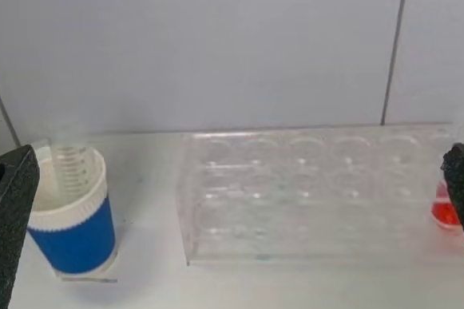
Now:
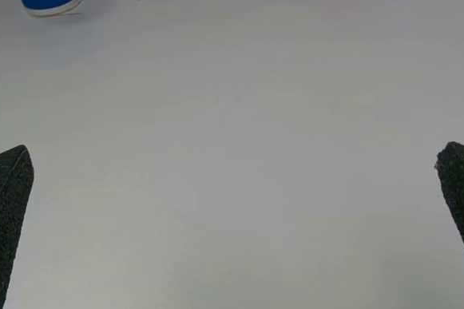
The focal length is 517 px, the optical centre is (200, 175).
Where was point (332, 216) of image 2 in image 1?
out of view
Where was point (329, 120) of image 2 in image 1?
out of view
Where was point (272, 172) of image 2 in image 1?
out of view
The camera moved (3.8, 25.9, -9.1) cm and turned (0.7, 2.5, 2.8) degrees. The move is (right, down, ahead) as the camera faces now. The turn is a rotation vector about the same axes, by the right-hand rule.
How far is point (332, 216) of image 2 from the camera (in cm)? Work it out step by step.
Match in image 1: out of view, so can't triangulate
Depth ≈ 27.6 cm
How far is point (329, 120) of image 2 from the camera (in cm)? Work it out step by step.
Match in image 1: out of view, so can't triangulate
Depth ≈ 33.6 cm
